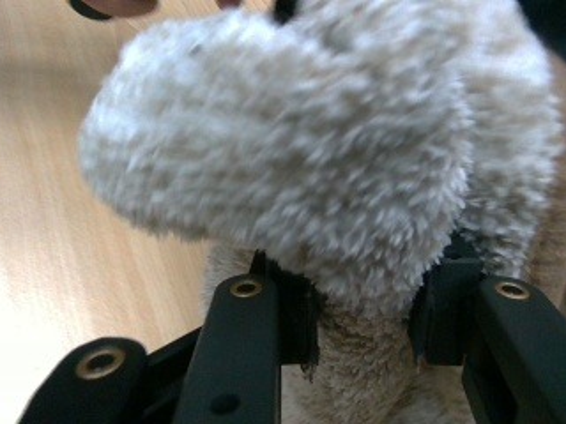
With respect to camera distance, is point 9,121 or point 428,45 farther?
point 9,121

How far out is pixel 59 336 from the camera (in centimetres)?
17.9

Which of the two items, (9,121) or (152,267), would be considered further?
(9,121)

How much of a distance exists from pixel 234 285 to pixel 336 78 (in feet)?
0.141

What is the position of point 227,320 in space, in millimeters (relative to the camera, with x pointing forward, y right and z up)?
(65, -9, -18)

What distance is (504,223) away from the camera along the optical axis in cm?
8.2

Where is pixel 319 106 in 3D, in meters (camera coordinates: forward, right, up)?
(0.066, 0.006, 0.018)

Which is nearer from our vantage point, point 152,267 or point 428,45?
point 428,45

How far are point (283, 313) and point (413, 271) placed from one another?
0.028 m

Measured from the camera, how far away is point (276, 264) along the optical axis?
80 millimetres

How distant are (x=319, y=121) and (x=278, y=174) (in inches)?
0.48

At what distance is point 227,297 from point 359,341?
0.035m

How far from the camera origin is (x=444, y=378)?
0.309 feet

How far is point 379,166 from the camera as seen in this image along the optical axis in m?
0.070

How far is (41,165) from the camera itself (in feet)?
0.734

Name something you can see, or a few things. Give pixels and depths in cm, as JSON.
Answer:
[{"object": "cloth", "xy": [333, 166], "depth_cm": 7.0}]

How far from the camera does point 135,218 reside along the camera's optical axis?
0.080 metres

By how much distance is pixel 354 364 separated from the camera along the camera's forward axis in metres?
0.090
